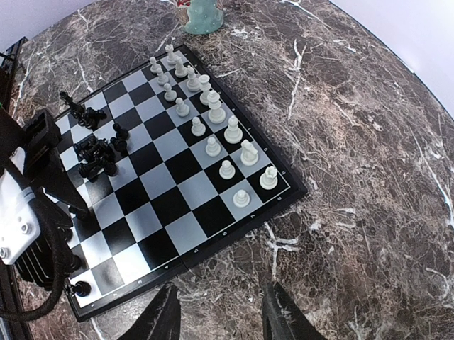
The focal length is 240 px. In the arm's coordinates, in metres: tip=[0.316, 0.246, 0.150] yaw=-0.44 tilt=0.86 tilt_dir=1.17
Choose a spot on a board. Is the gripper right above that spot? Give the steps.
Board: at (163, 215)
Going straight down, the gripper lands at: (229, 281)
Error right in the image ≈ -0.064 m
Error up in the image ≈ 0.064 m
Image right, in the arm's axes = (cos(yaw), sin(yaw)) = (cos(-0.44), sin(-0.44)) = (0.905, -0.426)
Image up, in the arm's axes = (-sin(yaw), cos(yaw)) = (0.426, 0.905)
Move = error right × image right + error up × image up = -0.064 × (0.905, -0.426) + 0.064 × (0.426, 0.905) = (-0.031, 0.085) m
New position = tip + move = (0.316, 0.246) + (-0.031, 0.085) = (0.285, 0.331) m
Distance to move = √((-0.031)² + 0.085²) = 0.090 m
Lined up (within 0.02 m)? 0.090 ≥ 0.02, so no
